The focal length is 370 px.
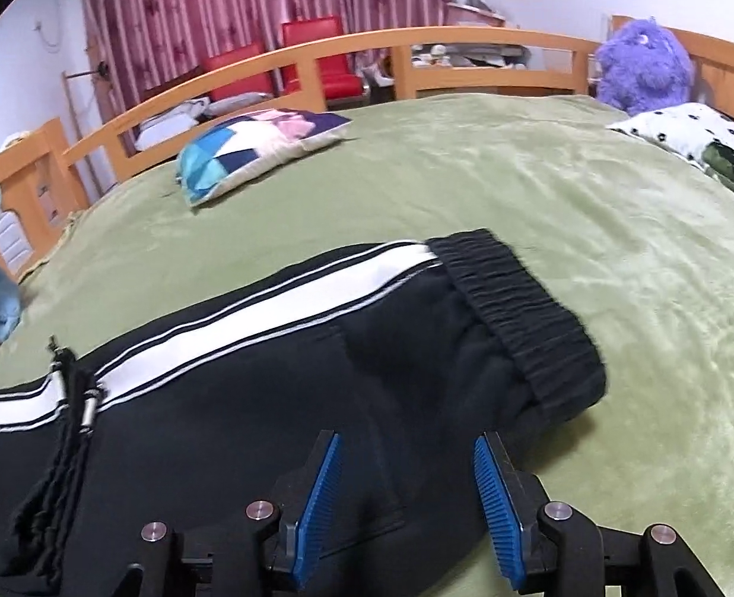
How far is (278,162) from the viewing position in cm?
65.6

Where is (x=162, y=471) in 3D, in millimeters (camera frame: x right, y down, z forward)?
(-139, 107, 194)

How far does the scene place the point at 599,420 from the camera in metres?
0.179

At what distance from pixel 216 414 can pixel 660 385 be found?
30.2 centimetres

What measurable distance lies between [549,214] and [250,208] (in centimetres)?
41.6

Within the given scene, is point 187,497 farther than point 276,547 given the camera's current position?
Yes

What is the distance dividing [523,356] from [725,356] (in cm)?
20.8

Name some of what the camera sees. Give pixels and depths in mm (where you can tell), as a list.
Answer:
- orange wooden bed rail (461, 41): 897 mm
- green blanket (669, 312): 231 mm
- purple fuzzy plush toy (642, 65)

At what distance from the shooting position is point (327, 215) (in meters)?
0.453

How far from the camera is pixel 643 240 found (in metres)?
0.315

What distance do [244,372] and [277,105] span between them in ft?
3.165

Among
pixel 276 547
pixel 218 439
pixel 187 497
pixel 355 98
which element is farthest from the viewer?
pixel 355 98

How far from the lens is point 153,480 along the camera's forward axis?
19.1 centimetres

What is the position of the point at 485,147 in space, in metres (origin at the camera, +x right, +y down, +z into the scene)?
(0.203, -0.277, 0.597)

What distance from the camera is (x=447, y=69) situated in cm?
96.3

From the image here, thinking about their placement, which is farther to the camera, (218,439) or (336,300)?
(336,300)

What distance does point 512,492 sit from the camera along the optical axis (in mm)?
76

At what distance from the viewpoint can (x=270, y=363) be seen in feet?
0.768
